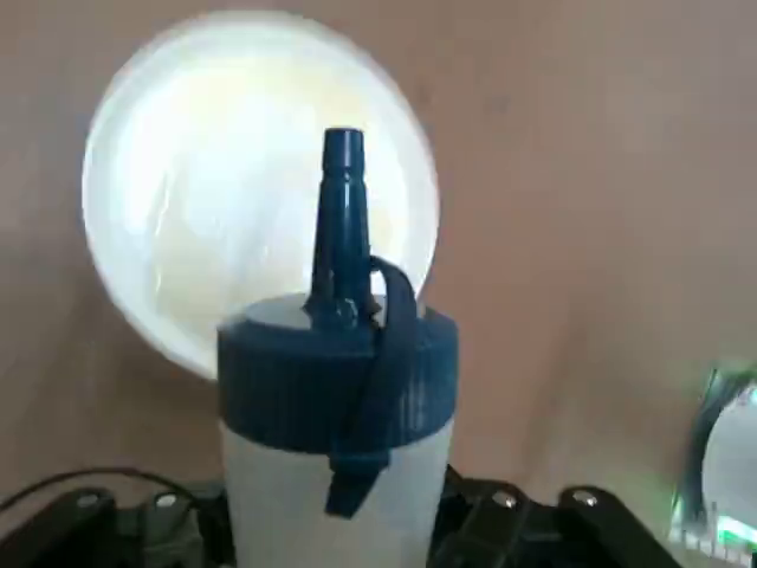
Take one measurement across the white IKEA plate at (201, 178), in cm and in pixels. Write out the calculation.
Physical size ≈ 17.9 cm
Opposite edges: (90, 247), (410, 110)
Apparent size = √((410 - 90)² + (247 - 110)²) = 348 px
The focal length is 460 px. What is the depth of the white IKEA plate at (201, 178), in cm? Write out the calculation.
Depth = focal length · physical size / apparent size = 460 · 17.9 / 348 = 23.7 cm
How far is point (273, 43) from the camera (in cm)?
22.7
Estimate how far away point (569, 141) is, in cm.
37.2
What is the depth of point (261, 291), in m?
0.245
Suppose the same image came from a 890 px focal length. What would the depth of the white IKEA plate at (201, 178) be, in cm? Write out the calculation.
Depth = focal length · physical size / apparent size = 890 · 17.9 / 348 = 45.8 cm
